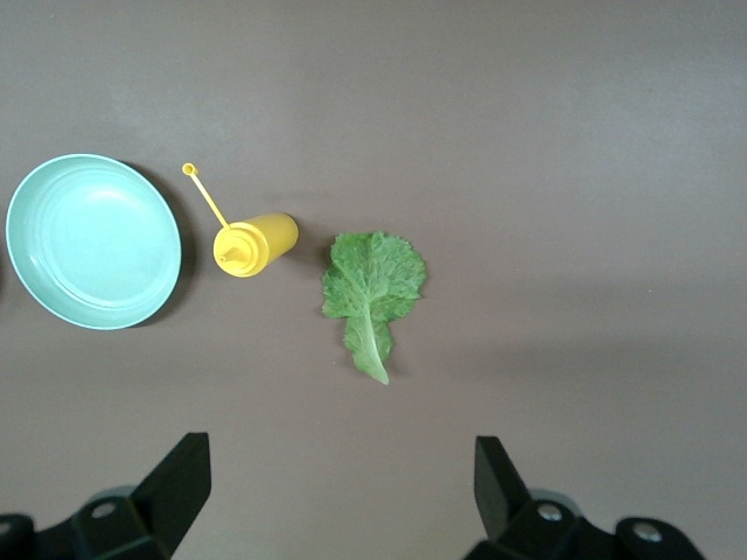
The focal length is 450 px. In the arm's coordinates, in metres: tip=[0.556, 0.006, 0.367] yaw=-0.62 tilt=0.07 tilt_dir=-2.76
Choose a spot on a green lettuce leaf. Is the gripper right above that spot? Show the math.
Green lettuce leaf: pixel (371, 282)
Going straight down, the gripper lands at: (375, 280)
Error right in the image ≈ -0.004 m
Error up in the image ≈ -0.003 m
Image right, in the arm's axes = (cos(yaw), sin(yaw)) = (cos(-0.62), sin(-0.62)) = (0.814, -0.581)
Image up, in the arm's axes = (-sin(yaw), cos(yaw)) = (0.581, 0.814)
Move = error right × image right + error up × image up = -0.004 × (0.814, -0.581) + (-0.003) × (0.581, 0.814) = (-0.005, 0.000) m
Target = tip + move = (0.556, 0.006) + (-0.005, 0.000) = (0.551, 0.006) m
Distance to move = √((-0.005)² + 0.000²) = 0.005 m
Lined up (within 0.02 m)? 0.005 < 0.02, so yes
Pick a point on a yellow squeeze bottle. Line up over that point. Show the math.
Yellow squeeze bottle: pixel (248, 244)
Going straight down, the gripper lands at: (375, 280)
Error right in the image ≈ -0.101 m
Error up in the image ≈ 0.053 m
Image right, in the arm's axes = (cos(yaw), sin(yaw)) = (cos(-0.62), sin(-0.62)) = (0.814, -0.581)
Image up, in the arm's axes = (-sin(yaw), cos(yaw)) = (0.581, 0.814)
Move = error right × image right + error up × image up = -0.101 × (0.814, -0.581) + 0.053 × (0.581, 0.814) = (-0.051, 0.102) m
Target = tip + move = (0.556, 0.006) + (-0.051, 0.102) = (0.505, 0.108) m
Distance to move = √((-0.051)² + 0.102²) = 0.114 m
Lined up before moving (within 0.02 m)? 0.114 ≥ 0.02, so no
